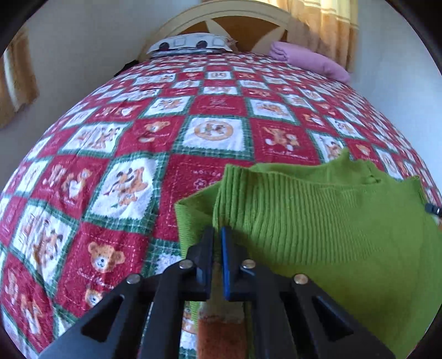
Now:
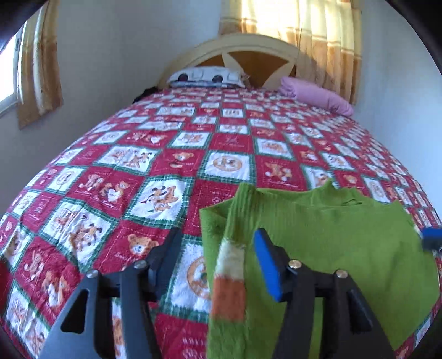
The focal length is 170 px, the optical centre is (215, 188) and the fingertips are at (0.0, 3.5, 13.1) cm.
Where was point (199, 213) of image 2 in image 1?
[175, 205]
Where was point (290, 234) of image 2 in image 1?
[305, 227]
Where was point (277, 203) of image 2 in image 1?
[281, 186]
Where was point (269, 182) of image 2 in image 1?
[272, 153]
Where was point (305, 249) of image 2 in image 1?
[326, 246]
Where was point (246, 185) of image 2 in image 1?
[236, 168]
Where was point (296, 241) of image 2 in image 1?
[314, 236]
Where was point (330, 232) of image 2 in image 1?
[354, 220]
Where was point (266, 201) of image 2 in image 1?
[266, 184]
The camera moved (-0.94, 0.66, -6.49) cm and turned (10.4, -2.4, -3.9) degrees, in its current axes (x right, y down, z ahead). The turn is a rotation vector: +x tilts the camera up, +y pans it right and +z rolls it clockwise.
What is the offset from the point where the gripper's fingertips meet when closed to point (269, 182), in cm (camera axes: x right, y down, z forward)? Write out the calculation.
In image 1: (272, 153)
Lens distortion: small
Without the rotation = (272, 153) rotated by (-10.4, 2.4, 3.9) degrees = (280, 188)
Disparity in x = 280 − 269 = 11 px
Pixels from centre = 280 − 215 = 65 px
Depth = (focal length × move right − pixels from centre × move ahead) / disparity = (170 × (-0.94) − 65 × (-6.49)) / 11 = (-159.8 − (-421.85)) / 11 = 262.05 / 11 = 23.8 cm
Right of the camera ≈ 7.8 cm
Down from the camera ≈ -0.9 cm
From the fingertips = (right, down, depth) − fingertips = (7.8, -0.9, 23.8) − (0.0, 3.5, 13.1) = (7.8, -4.4, 10.7) cm
Between the fingers? no
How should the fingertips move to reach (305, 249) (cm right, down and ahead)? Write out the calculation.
In image 1: (326, 246)
Lens distortion: too large to triangulate
Estimated depth ≈ 14.7 cm
Right of the camera ≈ 9.0 cm
Down from the camera ≈ 6.2 cm
From the fingertips = (right, down, depth) − fingertips = (9.0, 6.2, 14.7) − (0.0, 3.5, 13.1) = (9.0, 2.7, 1.6) cm
Between the fingers? no
